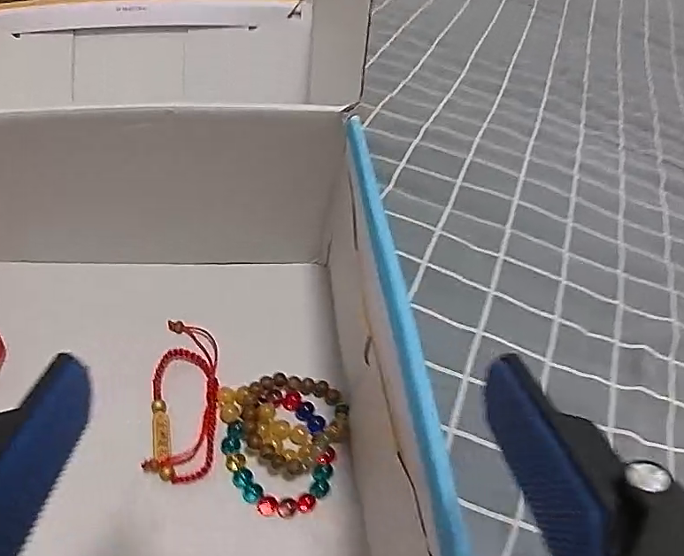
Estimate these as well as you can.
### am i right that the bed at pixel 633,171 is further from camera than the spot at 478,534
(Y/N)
Y

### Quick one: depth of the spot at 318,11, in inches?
That's 16.9 in.

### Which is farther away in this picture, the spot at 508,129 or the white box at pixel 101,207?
Probably the spot at 508,129.

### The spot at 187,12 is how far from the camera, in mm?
Maybe 436 mm.

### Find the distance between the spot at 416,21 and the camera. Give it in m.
Somewhere near 0.658 m.

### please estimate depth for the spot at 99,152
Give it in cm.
It's about 26.6 cm away.

